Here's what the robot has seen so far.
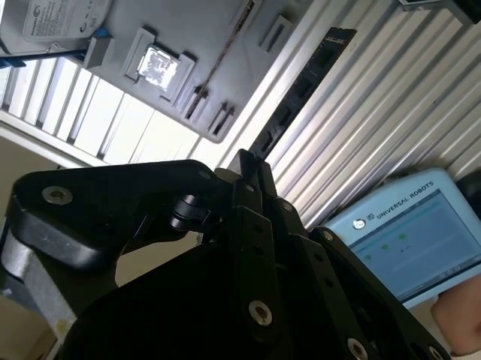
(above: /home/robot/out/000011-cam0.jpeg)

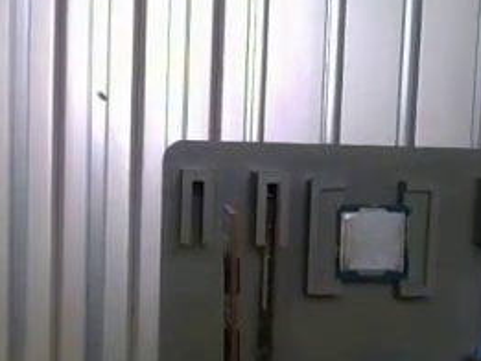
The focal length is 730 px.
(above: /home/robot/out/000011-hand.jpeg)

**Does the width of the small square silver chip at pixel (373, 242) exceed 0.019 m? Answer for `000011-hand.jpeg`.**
Yes.

